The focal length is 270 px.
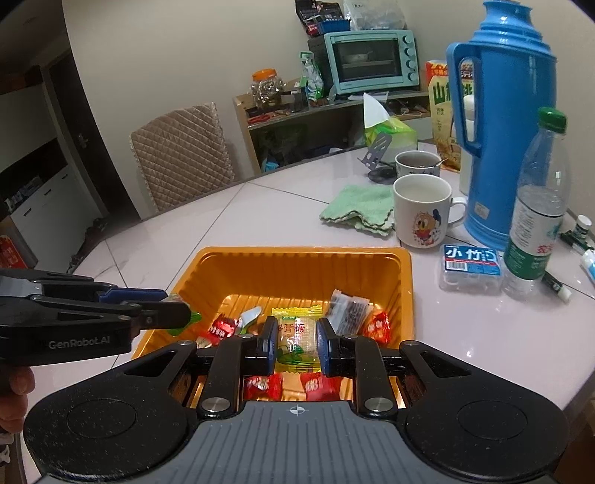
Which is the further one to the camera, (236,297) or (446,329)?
(236,297)

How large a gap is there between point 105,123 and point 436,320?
5.275 ft

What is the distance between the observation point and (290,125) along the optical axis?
4.471 feet

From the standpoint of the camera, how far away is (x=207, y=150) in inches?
44.37

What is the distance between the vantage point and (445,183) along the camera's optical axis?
1.105 ft

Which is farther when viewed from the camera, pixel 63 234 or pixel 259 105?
pixel 63 234

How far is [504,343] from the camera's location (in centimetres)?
23.5

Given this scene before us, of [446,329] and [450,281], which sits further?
[450,281]

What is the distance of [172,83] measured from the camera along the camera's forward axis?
42.74 inches

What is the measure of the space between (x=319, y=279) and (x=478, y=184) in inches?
10.27

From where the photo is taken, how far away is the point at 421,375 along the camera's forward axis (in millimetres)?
66

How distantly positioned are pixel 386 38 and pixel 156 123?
42.90 inches

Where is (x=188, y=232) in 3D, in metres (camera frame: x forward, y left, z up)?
(0.554, 0.228, 0.052)

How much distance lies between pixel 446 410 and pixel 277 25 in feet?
5.060

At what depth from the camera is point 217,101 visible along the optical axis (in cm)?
120.6

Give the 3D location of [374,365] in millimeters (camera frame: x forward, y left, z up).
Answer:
(75, -23, -32)

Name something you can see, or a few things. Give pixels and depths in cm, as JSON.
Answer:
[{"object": "orange tray", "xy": [304, 256], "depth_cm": 31.9}, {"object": "yellow-green wrapped snack", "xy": [297, 331], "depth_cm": 13.1}, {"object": "toaster oven", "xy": [369, 60], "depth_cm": 99.1}, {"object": "small blue-labelled box", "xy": [470, 267], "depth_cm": 28.7}, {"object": "chair", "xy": [183, 148], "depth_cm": 110.0}]

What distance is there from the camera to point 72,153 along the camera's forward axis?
7.111 feet
